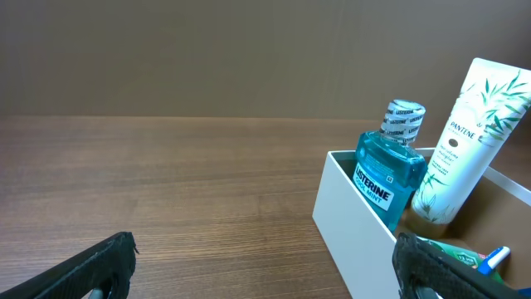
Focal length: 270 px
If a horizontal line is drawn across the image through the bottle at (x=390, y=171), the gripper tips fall below it.
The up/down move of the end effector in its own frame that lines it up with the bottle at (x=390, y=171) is 58 millimeters down.
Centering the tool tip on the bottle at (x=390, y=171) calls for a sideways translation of 119 millimeters right.
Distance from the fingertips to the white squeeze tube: 292 millimeters.
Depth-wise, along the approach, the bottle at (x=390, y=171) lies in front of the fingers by 149 millimeters.
